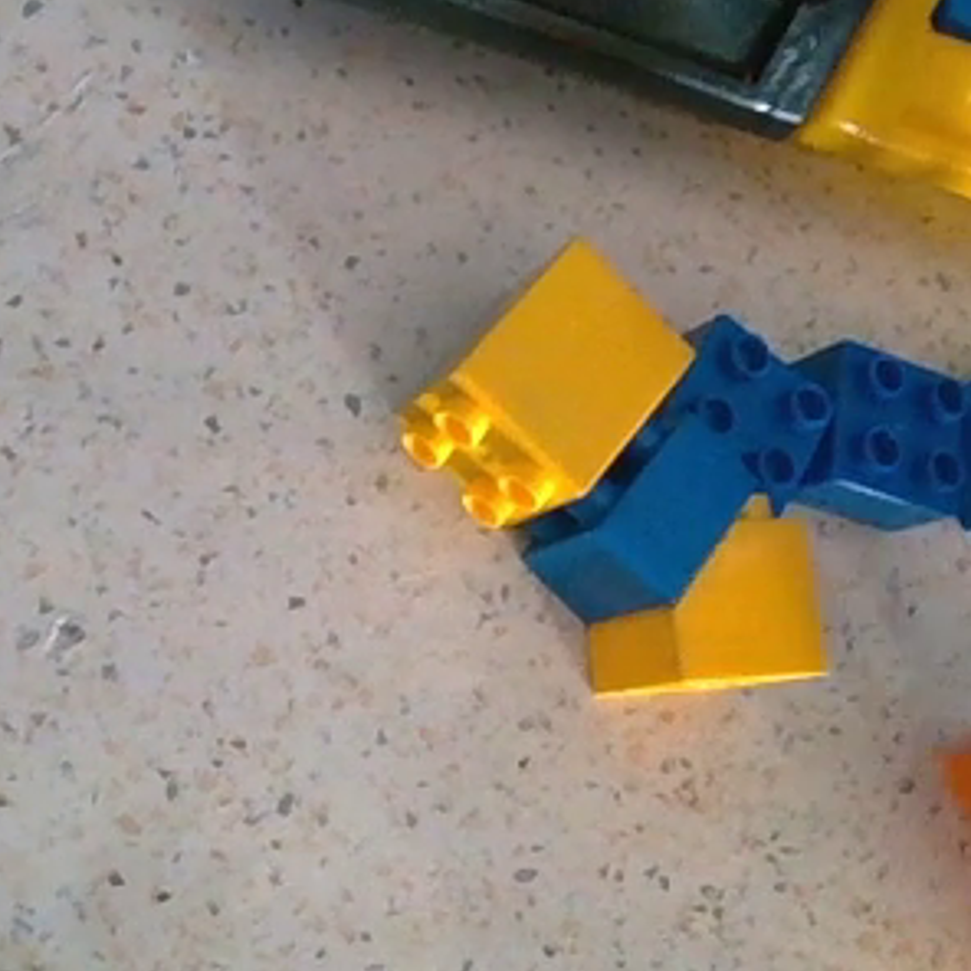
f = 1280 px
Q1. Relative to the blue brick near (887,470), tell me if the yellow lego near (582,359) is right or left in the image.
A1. left

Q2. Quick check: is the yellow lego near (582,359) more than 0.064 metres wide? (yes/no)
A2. no

